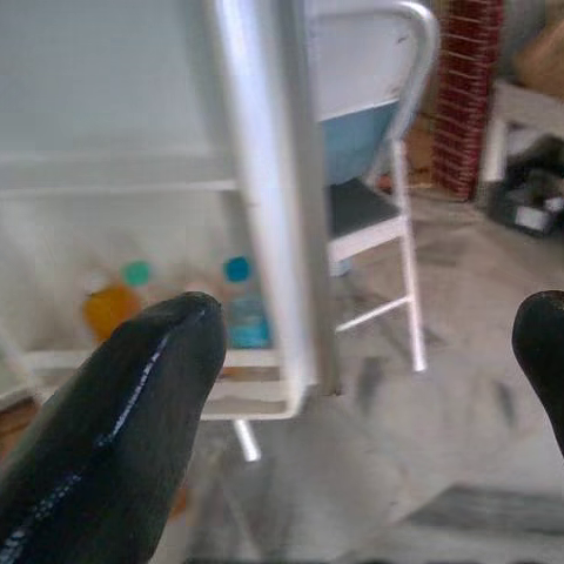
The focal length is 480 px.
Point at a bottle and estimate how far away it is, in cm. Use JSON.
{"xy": [109, 304], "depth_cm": 56.2}
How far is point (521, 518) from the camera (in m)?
0.797
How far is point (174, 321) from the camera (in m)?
0.077
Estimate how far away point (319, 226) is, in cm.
53.9
